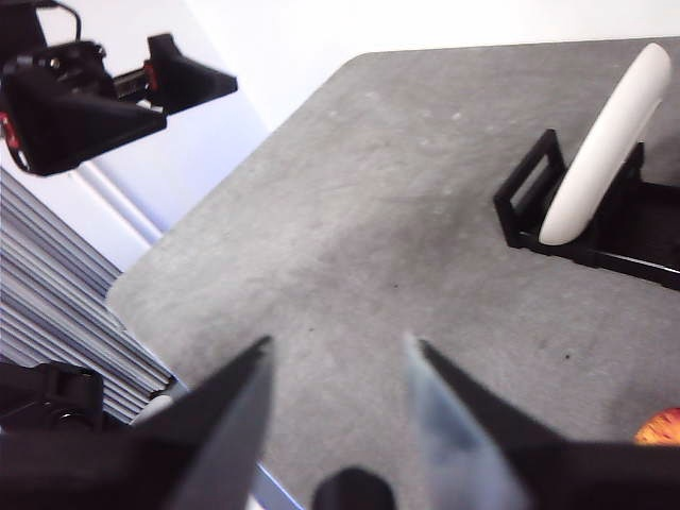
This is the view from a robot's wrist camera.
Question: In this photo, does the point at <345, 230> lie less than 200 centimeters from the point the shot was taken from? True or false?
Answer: true

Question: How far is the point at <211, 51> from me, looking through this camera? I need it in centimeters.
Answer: approximately 147.0 centimeters

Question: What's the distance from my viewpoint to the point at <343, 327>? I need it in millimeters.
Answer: approximately 584 millimeters

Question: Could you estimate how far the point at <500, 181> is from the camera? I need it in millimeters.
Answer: approximately 633 millimeters

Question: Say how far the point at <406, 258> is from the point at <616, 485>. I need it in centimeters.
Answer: approximately 56.3 centimeters

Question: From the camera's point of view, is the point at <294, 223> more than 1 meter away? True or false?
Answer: false

